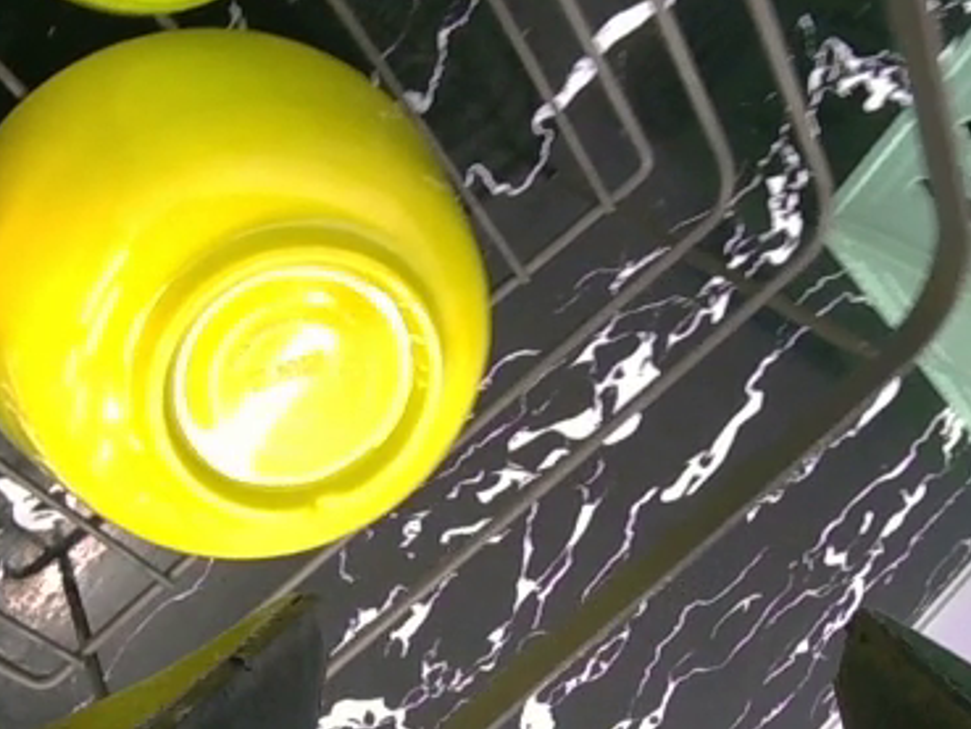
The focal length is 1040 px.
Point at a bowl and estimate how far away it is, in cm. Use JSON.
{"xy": [217, 285], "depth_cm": 17.8}
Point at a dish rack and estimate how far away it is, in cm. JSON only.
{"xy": [24, 611], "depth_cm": 27.1}
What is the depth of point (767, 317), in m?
0.36
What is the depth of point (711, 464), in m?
0.38
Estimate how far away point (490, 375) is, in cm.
30.9
